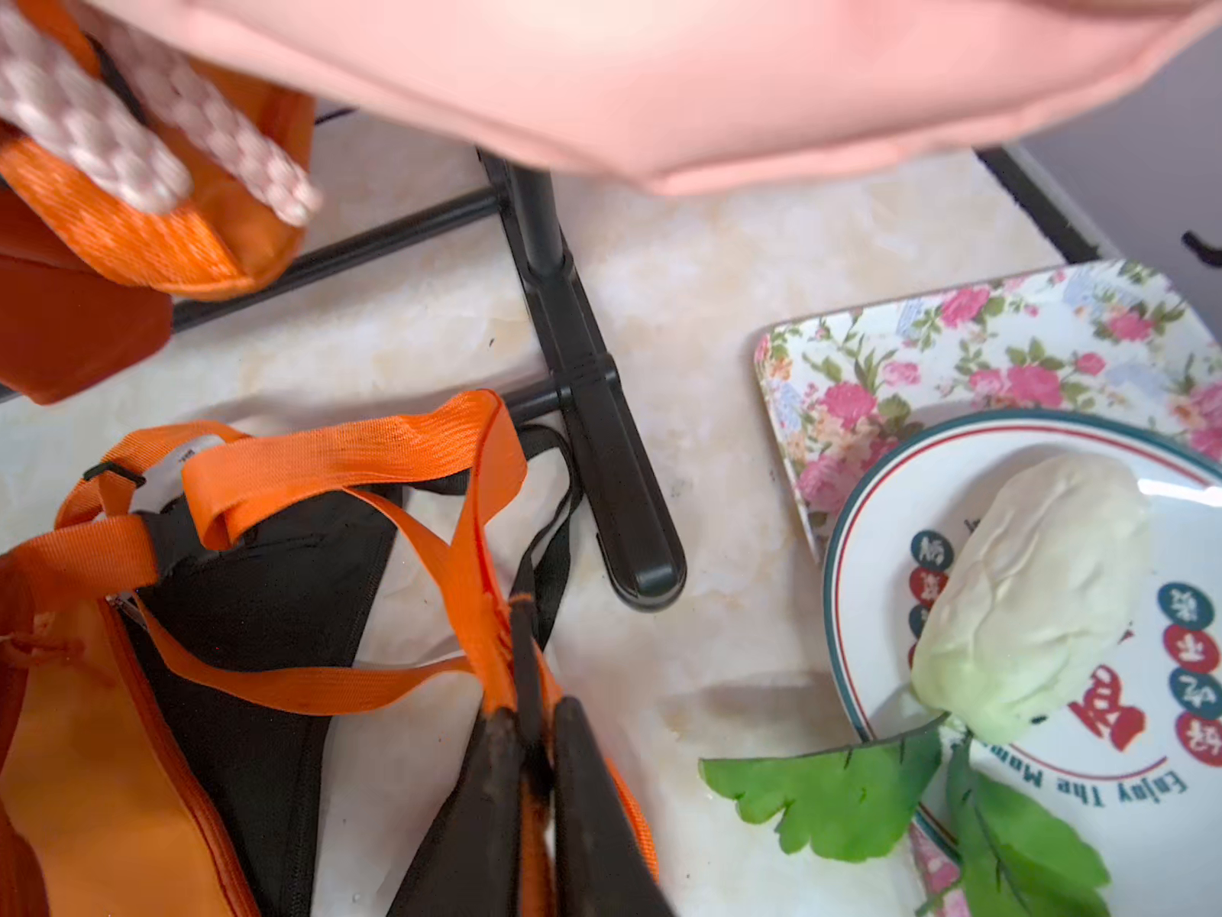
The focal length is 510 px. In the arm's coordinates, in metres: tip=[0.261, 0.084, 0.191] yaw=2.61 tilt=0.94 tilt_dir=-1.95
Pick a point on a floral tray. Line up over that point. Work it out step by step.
Floral tray: pixel (934, 341)
Spot straight below the gripper: (539, 733)
Gap right in the image: about 0.198 m
Gap up in the image: about 0.187 m
Image right, in the arm's axes = (cos(yaw), sin(yaw)) = (cos(2.61), sin(2.61)) = (-0.862, 0.507)
Image up, in the arm's axes = (-sin(yaw), cos(yaw)) = (-0.507, -0.862)
Move = gap right * image right + gap up * image up = 0.198 * (-0.862, 0.507) + 0.187 * (-0.507, -0.862) = (-0.265, -0.061) m
Goal = tip + move = (0.261, 0.084) + (-0.265, -0.061) = (-0.004, 0.023) m
Distance to move = sqrt((-0.265)^2 + (-0.061)^2) = 0.272 m
Lined up before moving (within 0.02 m)? 0.272 >= 0.02, so no
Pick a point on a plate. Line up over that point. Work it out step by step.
Plate: pixel (869, 556)
Spot straight below the gripper: (539, 733)
Gap right in the image: about 0.128 m
Gap up in the image: about 0.068 m
Image right, in the arm's axes = (cos(yaw), sin(yaw)) = (cos(2.61), sin(2.61)) = (-0.862, 0.507)
Image up, in the arm's axes = (-sin(yaw), cos(yaw)) = (-0.507, -0.862)
Move = gap right * image right + gap up * image up = 0.128 * (-0.862, 0.507) + 0.068 * (-0.507, -0.862) = (-0.145, 0.006) m
Goal = tip + move = (0.261, 0.084) + (-0.145, 0.006) = (0.116, 0.090) m
Distance to move = sqrt((-0.145)^2 + 0.006^2) = 0.145 m
Lined up before moving (within 0.02 m)? 0.145 >= 0.02, so no
